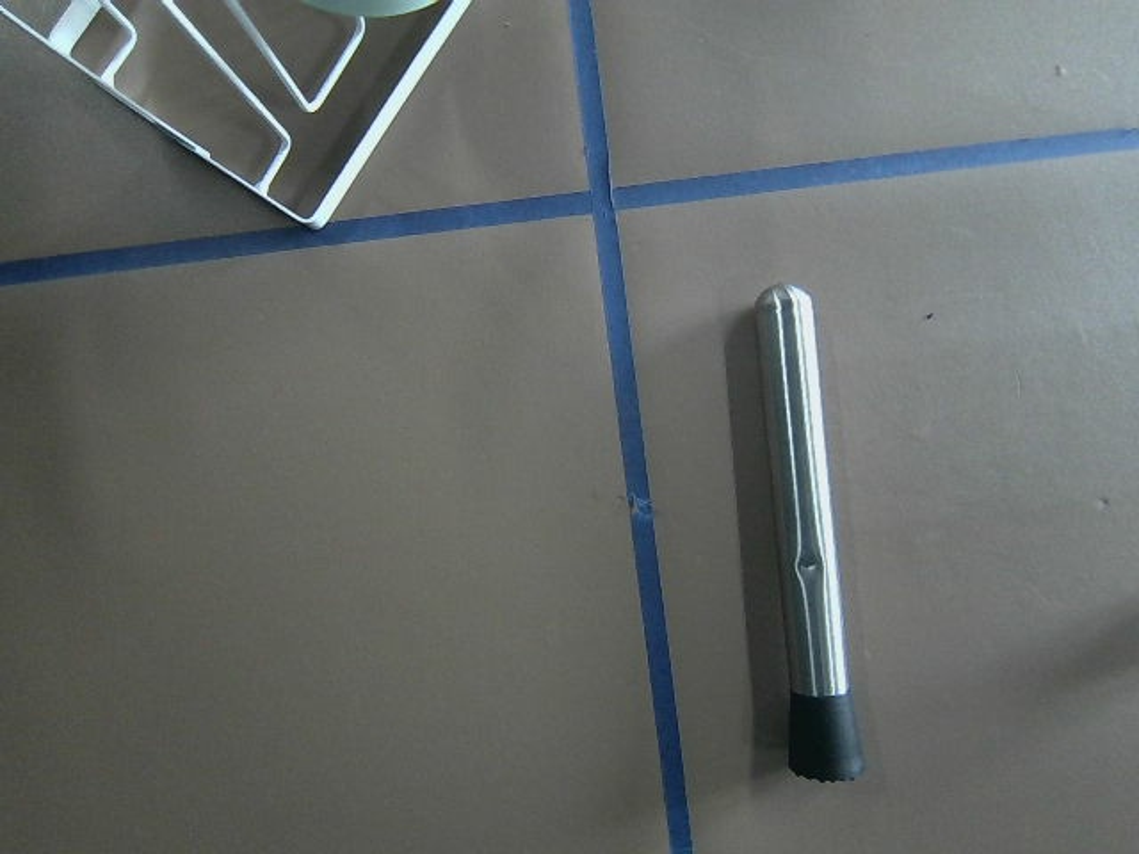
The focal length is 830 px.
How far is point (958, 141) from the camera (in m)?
0.360
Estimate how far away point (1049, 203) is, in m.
0.362
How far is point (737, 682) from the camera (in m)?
0.365
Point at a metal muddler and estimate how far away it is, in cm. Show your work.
Pixel: (824, 751)
Edges: (773, 288), (828, 779)
Span in pixels = √((828 - 773)² + (779 - 288)²) = 494 px
True span ≈ 20.8 cm
Depth = focal length · true span / span in pixels = 830 · 20.8 / 494 = 34.9 cm
